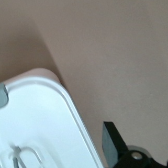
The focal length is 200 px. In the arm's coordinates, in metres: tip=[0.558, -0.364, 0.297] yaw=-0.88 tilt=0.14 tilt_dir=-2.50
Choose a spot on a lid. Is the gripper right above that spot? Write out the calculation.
Lid: at (43, 115)
Spot straight below the gripper: (51, 53)
Error right in the picture: about -0.012 m
Error up in the picture: about -0.068 m
Picture right, in the arm's axes = (cos(yaw), sin(yaw)) = (cos(-0.88), sin(-0.88)) = (0.637, -0.771)
Picture up, in the arm's axes = (-sin(yaw), cos(yaw)) = (0.771, 0.637)
Move = error right * picture right + error up * picture up = -0.012 * (0.637, -0.771) + (-0.068) * (0.771, 0.637) = (-0.060, -0.034) m
Goal = tip + move = (0.558, -0.364) + (-0.060, -0.034) = (0.498, -0.398) m
Length of the move = sqrt((-0.060)^2 + (-0.034)^2) = 0.069 m
Lined up (within 0.02 m)? 0.069 >= 0.02, so no
